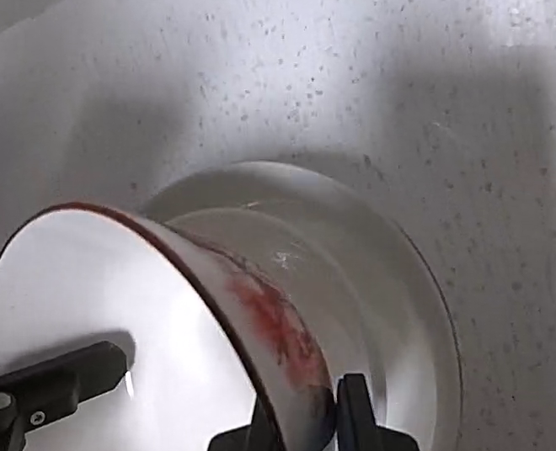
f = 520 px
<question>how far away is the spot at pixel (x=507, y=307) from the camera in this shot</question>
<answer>8 inches</answer>
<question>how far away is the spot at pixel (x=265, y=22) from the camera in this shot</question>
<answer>11 inches</answer>
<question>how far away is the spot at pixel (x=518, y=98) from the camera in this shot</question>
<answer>8 inches</answer>
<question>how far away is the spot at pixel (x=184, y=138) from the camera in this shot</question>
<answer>11 inches</answer>
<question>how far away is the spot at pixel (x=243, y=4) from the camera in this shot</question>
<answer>12 inches</answer>
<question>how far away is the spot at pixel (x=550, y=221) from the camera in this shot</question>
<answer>8 inches</answer>
